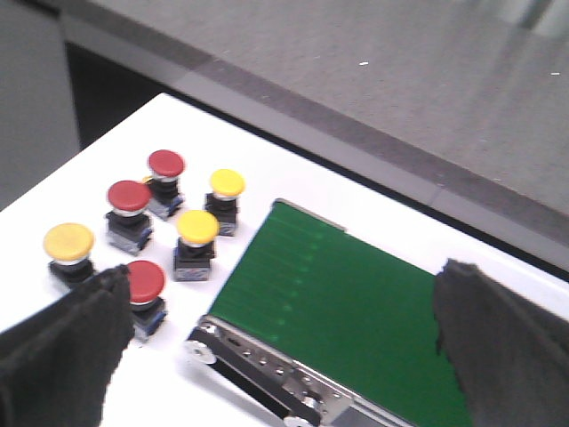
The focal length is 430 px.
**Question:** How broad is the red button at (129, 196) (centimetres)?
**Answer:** Close to 3.7 cm.

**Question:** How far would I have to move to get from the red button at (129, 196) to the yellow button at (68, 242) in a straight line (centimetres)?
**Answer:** Somewhere around 6.7 cm.

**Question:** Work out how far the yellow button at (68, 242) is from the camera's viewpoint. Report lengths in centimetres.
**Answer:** The depth is 35.7 cm.

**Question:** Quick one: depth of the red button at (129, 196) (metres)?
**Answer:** It's about 0.402 m away.

